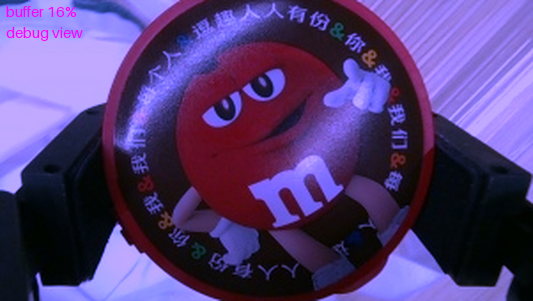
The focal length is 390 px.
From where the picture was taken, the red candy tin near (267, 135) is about 7.4 centimeters away.
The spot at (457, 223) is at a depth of 7.9 centimeters.
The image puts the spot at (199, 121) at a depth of 7.3 centimeters.
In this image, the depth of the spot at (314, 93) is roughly 7.4 centimeters.
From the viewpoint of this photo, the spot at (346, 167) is 7.7 centimeters away.
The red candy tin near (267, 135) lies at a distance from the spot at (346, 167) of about 1.6 centimeters.
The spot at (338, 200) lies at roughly 7.7 centimeters from the camera.
